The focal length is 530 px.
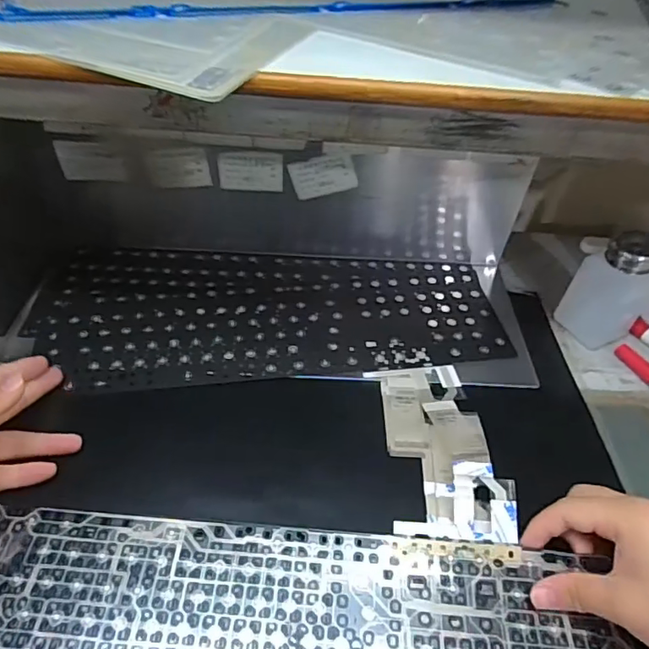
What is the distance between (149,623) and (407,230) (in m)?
0.442

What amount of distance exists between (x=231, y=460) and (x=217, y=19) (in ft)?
0.992

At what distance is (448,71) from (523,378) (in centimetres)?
27.9

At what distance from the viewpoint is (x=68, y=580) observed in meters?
0.328

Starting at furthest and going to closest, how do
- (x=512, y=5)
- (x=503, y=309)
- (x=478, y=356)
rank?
1. (x=503, y=309)
2. (x=478, y=356)
3. (x=512, y=5)

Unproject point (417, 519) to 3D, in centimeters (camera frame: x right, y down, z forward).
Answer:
(6.6, 13.7, 37.1)

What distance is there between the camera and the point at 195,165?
51.2cm

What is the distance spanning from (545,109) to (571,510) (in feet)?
0.791

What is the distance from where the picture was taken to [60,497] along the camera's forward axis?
36.7cm

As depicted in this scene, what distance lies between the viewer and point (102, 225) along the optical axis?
25.21 inches

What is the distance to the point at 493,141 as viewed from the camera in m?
0.312

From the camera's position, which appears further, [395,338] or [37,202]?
[37,202]

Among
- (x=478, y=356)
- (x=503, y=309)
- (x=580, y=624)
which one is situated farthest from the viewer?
(x=503, y=309)

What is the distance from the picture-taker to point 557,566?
0.342 meters

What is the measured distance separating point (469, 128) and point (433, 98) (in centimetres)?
3.1

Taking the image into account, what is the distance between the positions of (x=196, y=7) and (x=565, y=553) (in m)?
0.425

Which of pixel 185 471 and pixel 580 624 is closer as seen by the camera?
pixel 580 624

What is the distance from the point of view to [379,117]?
11.76 inches

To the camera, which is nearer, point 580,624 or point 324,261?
point 580,624

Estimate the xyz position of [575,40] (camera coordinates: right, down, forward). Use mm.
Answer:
(157, -177, 343)

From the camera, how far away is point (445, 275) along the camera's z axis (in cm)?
57.1

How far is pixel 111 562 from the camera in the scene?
336 millimetres

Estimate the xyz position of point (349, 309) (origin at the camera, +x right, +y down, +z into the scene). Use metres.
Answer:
(0.024, -0.014, 0.521)
